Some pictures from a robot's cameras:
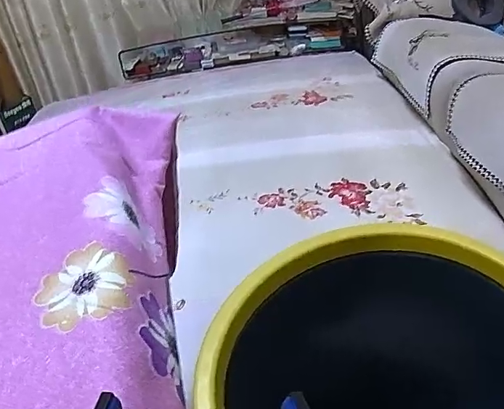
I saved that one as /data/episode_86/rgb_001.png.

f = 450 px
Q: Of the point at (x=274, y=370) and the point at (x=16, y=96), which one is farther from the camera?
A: the point at (x=16, y=96)
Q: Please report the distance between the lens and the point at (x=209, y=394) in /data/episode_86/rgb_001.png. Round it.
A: 0.2 m
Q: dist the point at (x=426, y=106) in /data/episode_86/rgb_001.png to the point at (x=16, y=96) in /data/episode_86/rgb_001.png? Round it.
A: 2.4 m
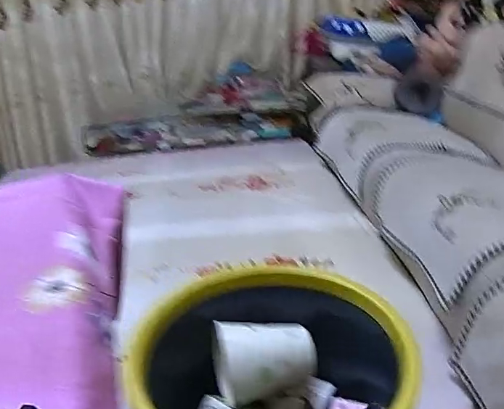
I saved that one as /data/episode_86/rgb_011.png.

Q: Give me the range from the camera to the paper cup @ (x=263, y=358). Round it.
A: 0.4 m
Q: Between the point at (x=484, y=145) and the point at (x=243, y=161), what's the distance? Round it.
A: 1.2 m
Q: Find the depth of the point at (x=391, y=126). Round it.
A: 1.7 m
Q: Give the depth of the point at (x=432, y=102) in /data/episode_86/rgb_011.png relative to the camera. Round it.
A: 2.0 m
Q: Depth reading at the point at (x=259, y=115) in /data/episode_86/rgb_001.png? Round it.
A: 1.7 m
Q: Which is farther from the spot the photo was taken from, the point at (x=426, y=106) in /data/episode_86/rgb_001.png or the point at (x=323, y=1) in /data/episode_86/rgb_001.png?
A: the point at (x=323, y=1) in /data/episode_86/rgb_001.png
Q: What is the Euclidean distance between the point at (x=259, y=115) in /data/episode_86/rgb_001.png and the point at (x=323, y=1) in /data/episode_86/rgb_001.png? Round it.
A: 1.2 m
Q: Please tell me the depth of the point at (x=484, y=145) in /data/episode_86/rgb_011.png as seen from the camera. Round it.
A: 1.7 m
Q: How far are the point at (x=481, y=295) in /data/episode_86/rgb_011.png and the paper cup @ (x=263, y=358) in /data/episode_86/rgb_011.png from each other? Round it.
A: 0.6 m
